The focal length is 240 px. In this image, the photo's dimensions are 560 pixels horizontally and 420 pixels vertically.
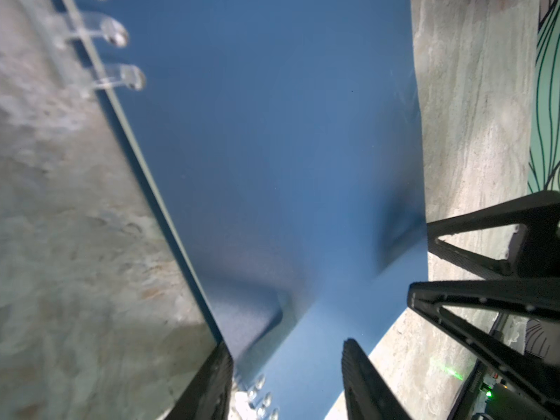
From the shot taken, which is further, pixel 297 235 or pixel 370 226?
pixel 370 226

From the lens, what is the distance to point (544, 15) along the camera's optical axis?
31.4cm

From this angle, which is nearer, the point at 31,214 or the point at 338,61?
the point at 31,214

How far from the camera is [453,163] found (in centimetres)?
20.1

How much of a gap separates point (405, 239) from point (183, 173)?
0.500ft

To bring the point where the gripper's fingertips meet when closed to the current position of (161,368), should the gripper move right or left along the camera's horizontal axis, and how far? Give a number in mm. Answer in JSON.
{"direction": "left", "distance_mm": 46}

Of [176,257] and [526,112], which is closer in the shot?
[176,257]

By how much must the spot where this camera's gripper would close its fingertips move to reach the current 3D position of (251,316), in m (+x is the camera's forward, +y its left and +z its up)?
(0.008, 0.016, 0.008)

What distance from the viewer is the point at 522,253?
0.490ft

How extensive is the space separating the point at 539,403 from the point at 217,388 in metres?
0.151

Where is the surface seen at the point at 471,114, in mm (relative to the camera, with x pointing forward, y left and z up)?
(211, -176, 82)

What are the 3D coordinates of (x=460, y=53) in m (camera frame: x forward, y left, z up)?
(0.184, -0.144, 0.117)

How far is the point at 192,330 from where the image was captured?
0.296ft

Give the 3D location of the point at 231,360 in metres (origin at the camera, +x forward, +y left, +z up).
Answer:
(0.091, 0.018, -0.055)

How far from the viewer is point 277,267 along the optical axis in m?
0.106

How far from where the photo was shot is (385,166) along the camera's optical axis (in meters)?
0.137

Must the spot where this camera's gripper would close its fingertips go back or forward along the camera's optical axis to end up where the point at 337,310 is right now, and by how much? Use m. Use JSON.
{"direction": "forward", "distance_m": 0.038}

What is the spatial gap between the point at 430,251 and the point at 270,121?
0.171 m

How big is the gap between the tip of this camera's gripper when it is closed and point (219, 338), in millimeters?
28

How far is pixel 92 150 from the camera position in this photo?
0.068 m

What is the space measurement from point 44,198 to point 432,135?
0.700 feet

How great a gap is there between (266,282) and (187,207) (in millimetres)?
46

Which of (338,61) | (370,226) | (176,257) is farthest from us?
(370,226)

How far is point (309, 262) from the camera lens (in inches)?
4.56

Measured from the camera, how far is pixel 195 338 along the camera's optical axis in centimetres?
9.1

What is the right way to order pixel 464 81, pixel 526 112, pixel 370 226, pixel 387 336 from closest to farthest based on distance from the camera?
pixel 370 226
pixel 387 336
pixel 464 81
pixel 526 112

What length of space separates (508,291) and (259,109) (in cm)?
13.3
